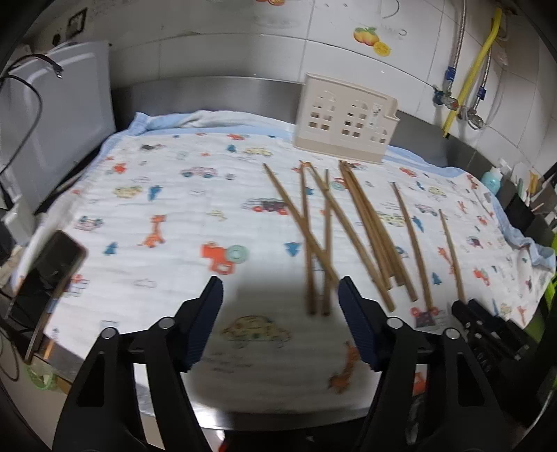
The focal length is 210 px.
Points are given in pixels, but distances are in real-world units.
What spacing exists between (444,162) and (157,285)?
774 millimetres

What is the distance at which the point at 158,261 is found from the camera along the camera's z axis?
0.177m

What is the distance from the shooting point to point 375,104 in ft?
1.014

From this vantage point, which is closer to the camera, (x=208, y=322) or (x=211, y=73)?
(x=208, y=322)

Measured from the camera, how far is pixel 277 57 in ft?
1.184

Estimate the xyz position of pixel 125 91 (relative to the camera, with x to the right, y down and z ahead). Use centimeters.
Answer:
(-37.5, -32.4, 33.8)

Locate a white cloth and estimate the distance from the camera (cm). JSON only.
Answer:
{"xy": [167, 195], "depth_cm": 24.3}

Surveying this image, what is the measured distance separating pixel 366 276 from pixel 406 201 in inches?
7.60

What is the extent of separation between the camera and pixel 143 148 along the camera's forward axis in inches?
12.68

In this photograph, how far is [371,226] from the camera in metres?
0.252

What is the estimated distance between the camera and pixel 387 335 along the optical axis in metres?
0.067

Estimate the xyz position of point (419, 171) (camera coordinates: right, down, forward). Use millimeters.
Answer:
(340, -130, 434)

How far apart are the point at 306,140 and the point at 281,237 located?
0.757 ft

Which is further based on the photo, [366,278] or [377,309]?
[366,278]

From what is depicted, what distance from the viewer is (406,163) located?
1.461 feet

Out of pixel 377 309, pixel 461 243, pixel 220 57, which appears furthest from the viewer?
pixel 220 57

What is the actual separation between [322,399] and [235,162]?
319mm

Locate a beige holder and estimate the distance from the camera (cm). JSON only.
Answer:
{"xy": [343, 120], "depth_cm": 33.7}

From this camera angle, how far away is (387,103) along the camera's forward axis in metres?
0.305
